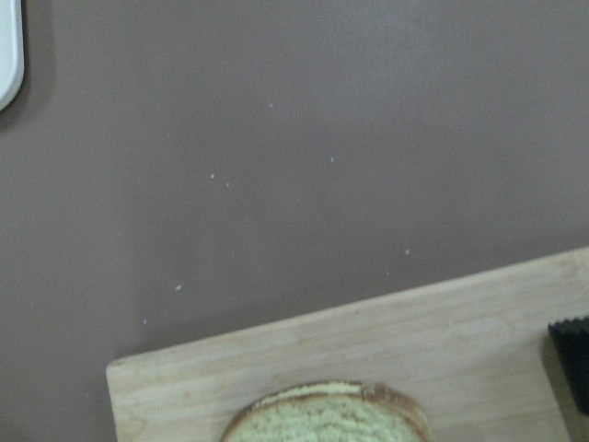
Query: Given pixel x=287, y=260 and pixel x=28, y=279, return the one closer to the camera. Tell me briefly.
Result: For pixel x=287, y=260 versus pixel x=28, y=279, closer to the camera is pixel x=287, y=260.
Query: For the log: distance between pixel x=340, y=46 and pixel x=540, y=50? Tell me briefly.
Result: The segment joining pixel x=340, y=46 and pixel x=540, y=50 has a length of 10.7 cm.
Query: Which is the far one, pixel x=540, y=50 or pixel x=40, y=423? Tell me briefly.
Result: Of pixel x=540, y=50 and pixel x=40, y=423, the one sitting further away is pixel x=40, y=423.
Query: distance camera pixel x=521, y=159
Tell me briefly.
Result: Pixel x=521, y=159 lies at roughly 22.0 cm from the camera.
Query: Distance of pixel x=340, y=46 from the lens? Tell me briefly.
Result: Pixel x=340, y=46 appears at a camera distance of 24.9 cm.
